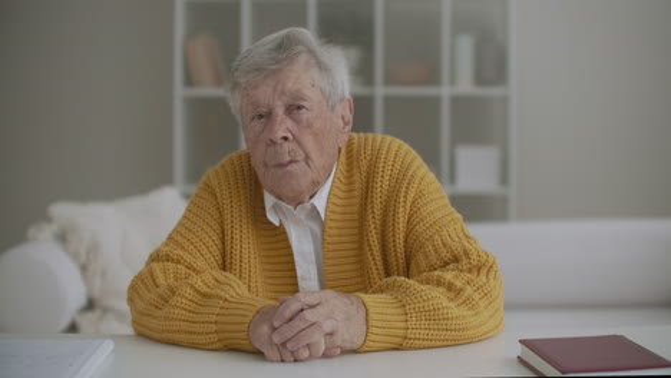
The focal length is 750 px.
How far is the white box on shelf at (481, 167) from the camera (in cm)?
360.0
